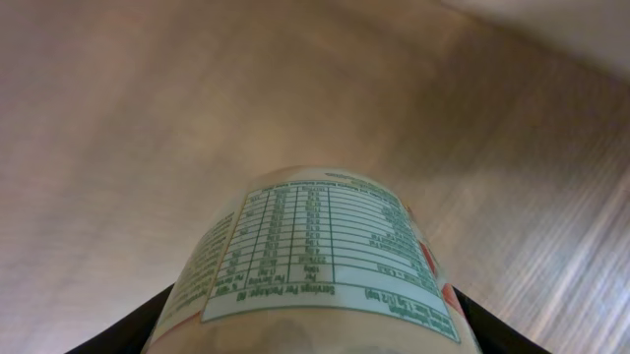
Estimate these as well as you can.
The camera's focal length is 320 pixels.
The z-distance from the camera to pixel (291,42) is 21.9 cm.
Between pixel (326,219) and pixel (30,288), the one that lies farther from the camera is pixel (30,288).
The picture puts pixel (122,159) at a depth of 22.7 cm.
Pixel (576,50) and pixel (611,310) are 15.0 cm apart.
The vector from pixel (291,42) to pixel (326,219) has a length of 18.0 cm.
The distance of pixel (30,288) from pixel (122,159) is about 11.3 cm.
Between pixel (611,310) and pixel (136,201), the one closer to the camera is pixel (611,310).
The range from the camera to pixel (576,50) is 19.0 cm.
